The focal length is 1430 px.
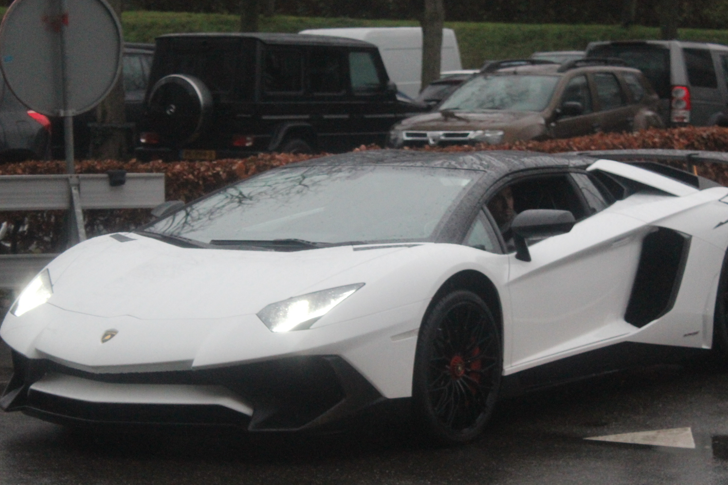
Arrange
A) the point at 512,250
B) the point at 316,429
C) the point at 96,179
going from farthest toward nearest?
the point at 96,179, the point at 512,250, the point at 316,429

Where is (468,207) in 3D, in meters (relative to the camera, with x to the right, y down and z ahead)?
(0.48, -0.16, 6.64)

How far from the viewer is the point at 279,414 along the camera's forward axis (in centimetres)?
566

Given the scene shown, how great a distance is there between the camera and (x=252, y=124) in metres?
16.3

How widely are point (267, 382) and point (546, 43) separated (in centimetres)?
4952

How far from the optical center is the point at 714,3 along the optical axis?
64.1 meters

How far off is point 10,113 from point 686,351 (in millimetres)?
7362

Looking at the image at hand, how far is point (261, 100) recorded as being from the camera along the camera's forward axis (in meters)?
16.4

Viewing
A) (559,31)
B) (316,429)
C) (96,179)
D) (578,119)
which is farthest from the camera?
(559,31)

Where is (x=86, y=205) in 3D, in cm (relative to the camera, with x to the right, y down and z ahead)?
(-182, -24, 942)

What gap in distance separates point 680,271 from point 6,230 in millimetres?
4690

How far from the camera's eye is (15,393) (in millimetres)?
6175

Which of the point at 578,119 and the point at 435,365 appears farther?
the point at 578,119

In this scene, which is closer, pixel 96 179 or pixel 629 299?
pixel 629 299

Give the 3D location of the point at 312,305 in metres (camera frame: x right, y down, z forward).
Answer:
(-0.21, 0.25, 5.75)

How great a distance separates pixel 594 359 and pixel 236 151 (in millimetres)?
9699

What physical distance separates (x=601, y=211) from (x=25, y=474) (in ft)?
10.8

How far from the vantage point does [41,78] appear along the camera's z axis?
9315mm

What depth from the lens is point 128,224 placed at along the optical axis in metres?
9.97

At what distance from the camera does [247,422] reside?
565 cm

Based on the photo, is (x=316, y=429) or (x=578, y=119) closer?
(x=316, y=429)

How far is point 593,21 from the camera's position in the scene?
216ft

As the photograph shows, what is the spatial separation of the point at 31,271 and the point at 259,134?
730 cm
